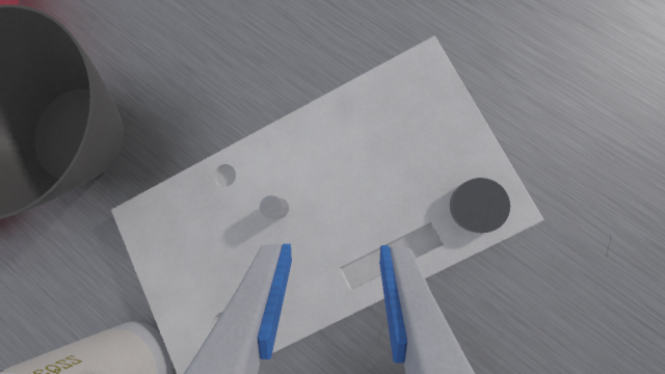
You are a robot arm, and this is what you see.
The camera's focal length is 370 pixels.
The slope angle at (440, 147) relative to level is 0°.
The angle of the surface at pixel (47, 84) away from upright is 27°.
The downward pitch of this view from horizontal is 81°.
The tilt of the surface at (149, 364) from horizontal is 90°.
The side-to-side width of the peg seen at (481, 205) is 0.026 meters.
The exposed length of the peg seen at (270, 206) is 0.015 meters.
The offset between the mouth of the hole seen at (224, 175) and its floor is 0.004 meters.
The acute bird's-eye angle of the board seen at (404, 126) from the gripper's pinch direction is 28°.
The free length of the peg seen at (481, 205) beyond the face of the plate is 0.008 meters.
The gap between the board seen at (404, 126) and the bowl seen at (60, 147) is 0.019 meters.
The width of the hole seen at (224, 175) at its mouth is 0.013 meters.
